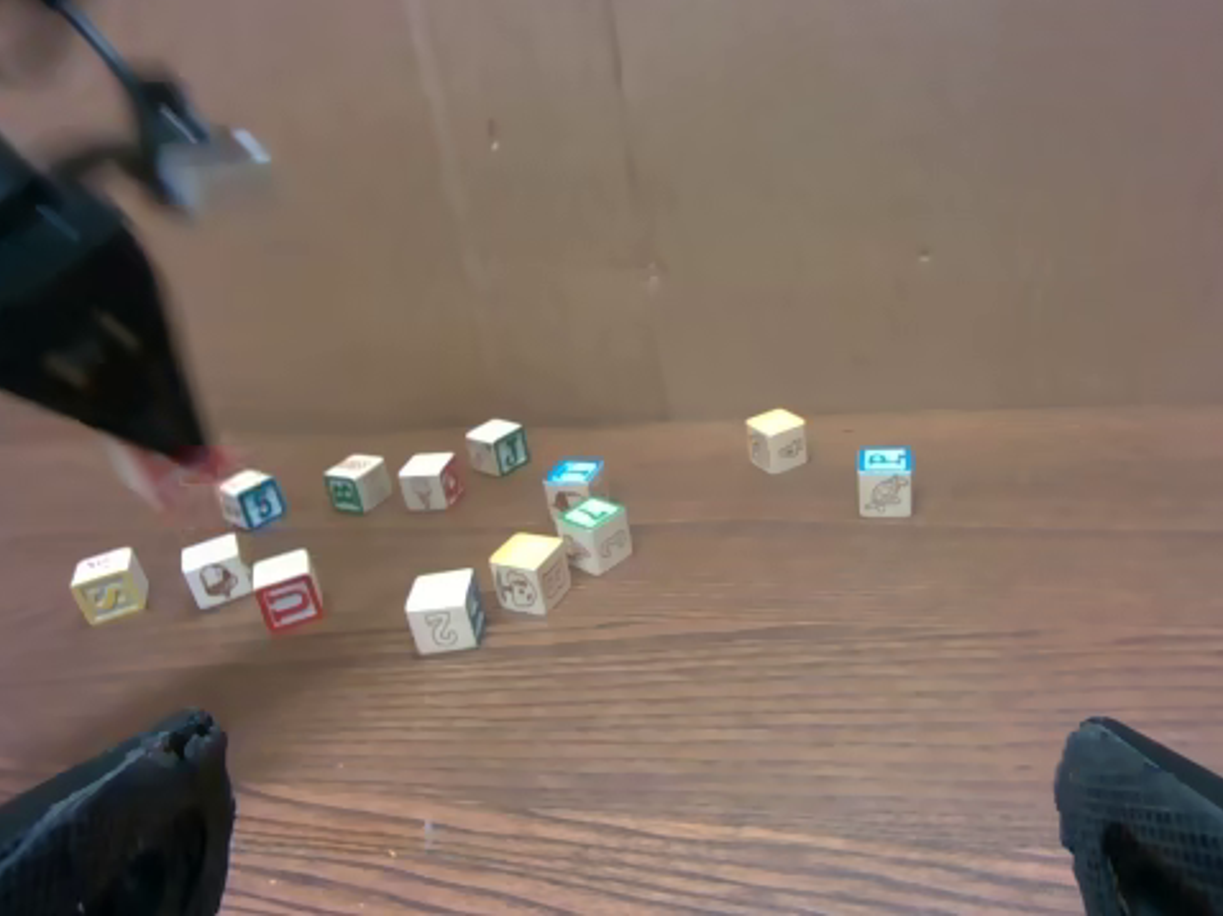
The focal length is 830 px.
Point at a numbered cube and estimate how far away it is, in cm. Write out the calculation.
Position in the image: (111, 579)
Edge pixels: (99, 555), (120, 618)
Apparent size = √((120 − 99)² + (618 − 555)²) = 66 px
Physical size ≈ 4.0 cm
Depth = focal length × physical size / apparent size = 830 × 4.0 / 66 = 50.3 cm
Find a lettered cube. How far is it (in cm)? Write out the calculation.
Position in the image: (883, 464)
Edge pixels: (885, 449), (885, 515)
Apparent size = 515 − 449 = 66 px
Physical size ≈ 3.8 cm
Depth = focal length × physical size / apparent size = 830 × 3.8 / 66 = 47.8 cm
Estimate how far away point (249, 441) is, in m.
0.742
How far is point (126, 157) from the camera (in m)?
0.312
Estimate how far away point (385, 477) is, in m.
0.590
